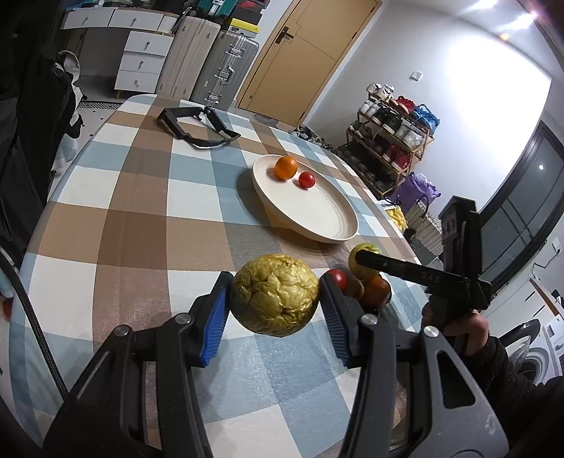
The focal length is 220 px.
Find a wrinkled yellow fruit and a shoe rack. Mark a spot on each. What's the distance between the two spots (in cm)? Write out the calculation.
Wrinkled yellow fruit: at (275, 294), depth ≈ 9.2 cm
Shoe rack: at (391, 141), depth ≈ 152.2 cm
Difference in the image plane ≈ 117.2 cm
Depth difference = 152.2 - 9.2 = 143.0 cm
Total distance = sqrt(difference in the image plane^2 + depth difference^2) = sqrt(117.2^2 + 143.0^2) = 184.9 cm
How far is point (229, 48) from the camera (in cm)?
118.9
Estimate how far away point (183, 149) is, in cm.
30.4
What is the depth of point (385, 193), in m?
1.537
